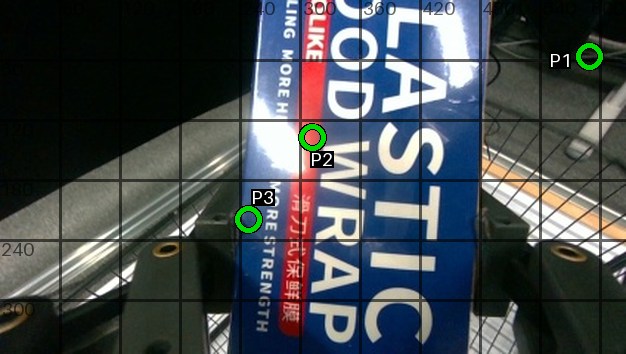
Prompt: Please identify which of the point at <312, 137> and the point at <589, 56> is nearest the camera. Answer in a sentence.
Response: It's the point at <312, 137>.

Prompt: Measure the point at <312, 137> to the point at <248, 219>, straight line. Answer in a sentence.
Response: They're about 0.022 m apart.

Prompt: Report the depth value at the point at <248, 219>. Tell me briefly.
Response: Approximately 0.070 m.

